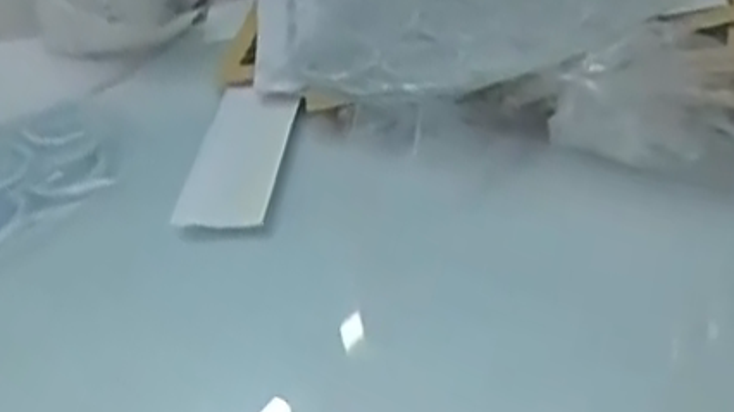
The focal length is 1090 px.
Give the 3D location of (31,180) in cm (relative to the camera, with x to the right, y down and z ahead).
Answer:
(-20.0, -1.5, 65.1)

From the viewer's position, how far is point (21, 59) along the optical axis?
2.847ft

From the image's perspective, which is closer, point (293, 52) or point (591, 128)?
point (591, 128)

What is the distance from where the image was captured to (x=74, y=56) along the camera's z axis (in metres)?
0.808

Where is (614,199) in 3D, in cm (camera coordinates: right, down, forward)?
(13.3, -0.4, 58.4)

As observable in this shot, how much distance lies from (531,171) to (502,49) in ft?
0.343

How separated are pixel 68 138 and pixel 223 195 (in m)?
0.143

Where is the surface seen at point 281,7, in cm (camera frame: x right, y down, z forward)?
(-6.2, -14.4, 78.7)

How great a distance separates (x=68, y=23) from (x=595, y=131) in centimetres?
41.0

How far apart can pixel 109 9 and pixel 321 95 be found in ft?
0.701

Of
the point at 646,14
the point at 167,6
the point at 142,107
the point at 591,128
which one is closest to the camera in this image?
the point at 591,128

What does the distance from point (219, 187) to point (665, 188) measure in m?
0.243

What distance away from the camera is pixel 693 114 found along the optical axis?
0.547 m

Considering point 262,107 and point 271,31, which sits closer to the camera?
point 262,107

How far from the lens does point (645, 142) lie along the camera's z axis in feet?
1.838

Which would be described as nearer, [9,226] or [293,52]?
[9,226]

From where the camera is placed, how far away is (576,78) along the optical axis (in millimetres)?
560

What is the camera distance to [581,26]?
2.119 feet

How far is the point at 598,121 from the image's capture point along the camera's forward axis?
1.863ft

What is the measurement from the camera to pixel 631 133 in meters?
0.562

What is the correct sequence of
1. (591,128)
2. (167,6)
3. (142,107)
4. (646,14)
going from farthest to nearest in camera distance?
(167,6), (142,107), (646,14), (591,128)

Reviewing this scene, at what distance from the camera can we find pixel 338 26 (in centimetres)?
73.9

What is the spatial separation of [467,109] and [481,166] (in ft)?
0.153
